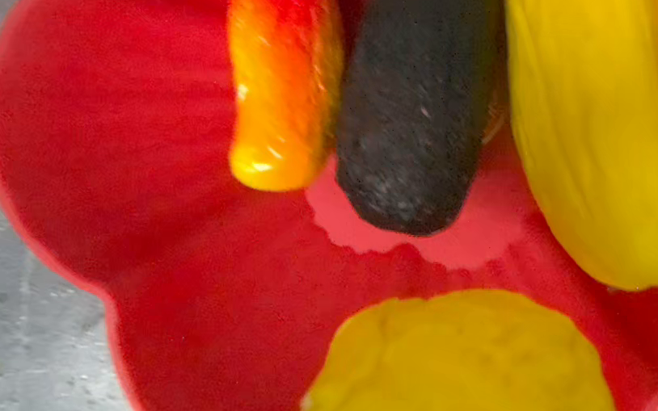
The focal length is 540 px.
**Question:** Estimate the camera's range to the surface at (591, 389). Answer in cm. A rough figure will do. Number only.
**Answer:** 7

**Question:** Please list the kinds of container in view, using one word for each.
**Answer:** Bowl

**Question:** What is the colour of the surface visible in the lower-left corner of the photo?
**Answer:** Grey with lighter patches

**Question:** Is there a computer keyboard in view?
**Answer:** No, there is no computer keyboard in view.

